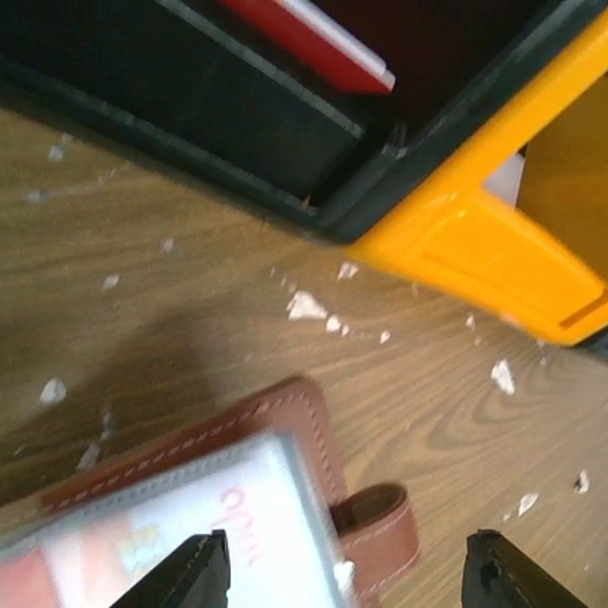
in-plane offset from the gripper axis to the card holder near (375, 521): 0.8 cm right / 2.6 cm down
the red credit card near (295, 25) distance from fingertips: 8.3 cm
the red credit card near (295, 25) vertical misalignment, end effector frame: 8.0 cm up
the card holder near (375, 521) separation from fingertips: 5.0 cm
